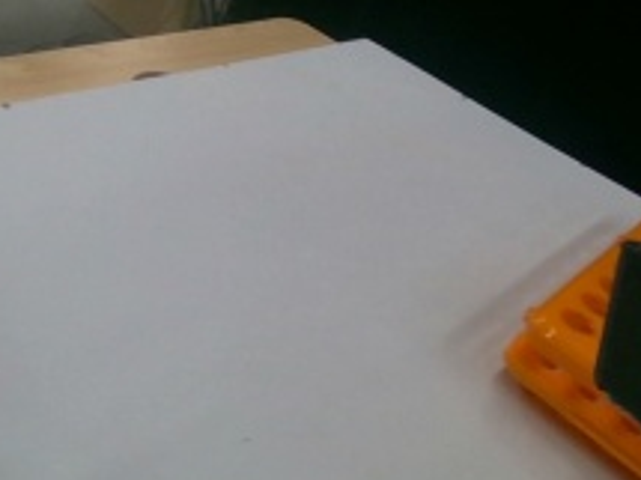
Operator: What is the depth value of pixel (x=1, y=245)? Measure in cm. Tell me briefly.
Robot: The depth of pixel (x=1, y=245) is 31 centimeters.
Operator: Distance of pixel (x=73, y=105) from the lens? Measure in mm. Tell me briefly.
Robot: Pixel (x=73, y=105) has a depth from the camera of 436 millimeters.
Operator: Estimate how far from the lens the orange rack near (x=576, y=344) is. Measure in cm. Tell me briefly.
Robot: The orange rack near (x=576, y=344) appears at a camera distance of 31 centimeters.
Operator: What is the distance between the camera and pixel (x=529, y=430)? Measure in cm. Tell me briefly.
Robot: Pixel (x=529, y=430) has a depth from the camera of 33 centimeters.
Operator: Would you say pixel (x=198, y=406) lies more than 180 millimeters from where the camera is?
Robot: Yes.
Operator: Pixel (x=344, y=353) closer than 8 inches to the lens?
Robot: No.
